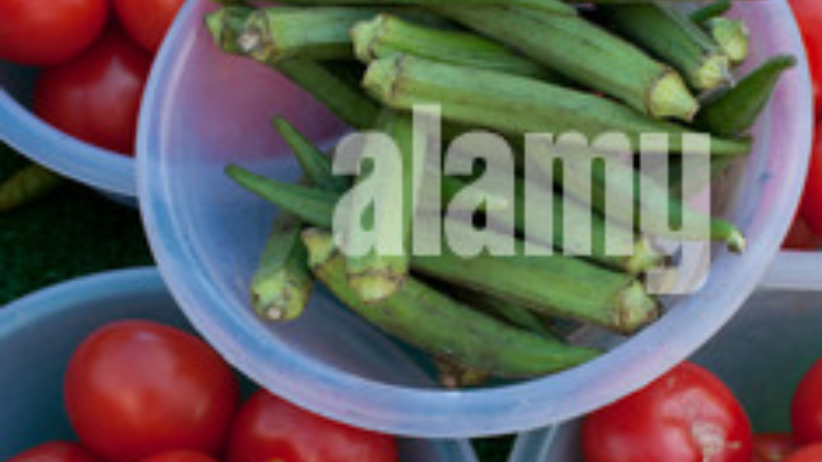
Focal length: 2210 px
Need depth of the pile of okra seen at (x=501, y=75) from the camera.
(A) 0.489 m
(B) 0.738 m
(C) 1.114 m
B
